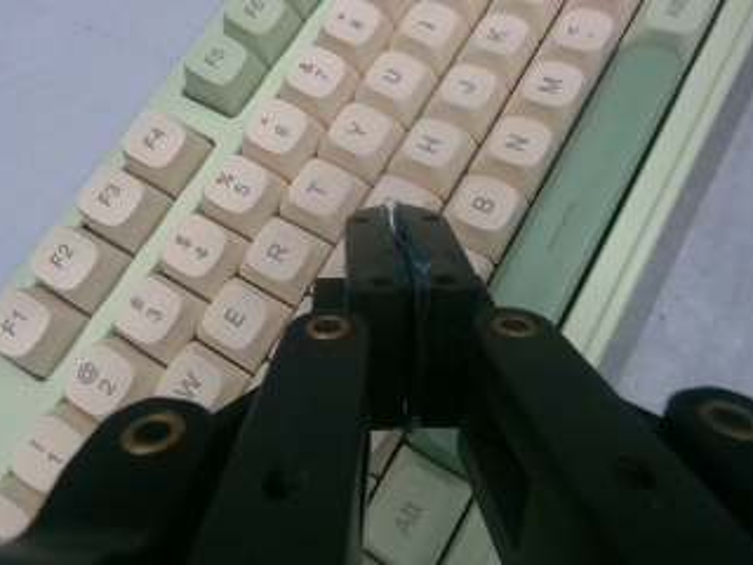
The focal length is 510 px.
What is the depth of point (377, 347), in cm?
8.4
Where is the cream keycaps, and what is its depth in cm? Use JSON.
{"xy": [321, 196], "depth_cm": 12.7}
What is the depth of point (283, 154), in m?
0.13
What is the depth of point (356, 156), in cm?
13.0
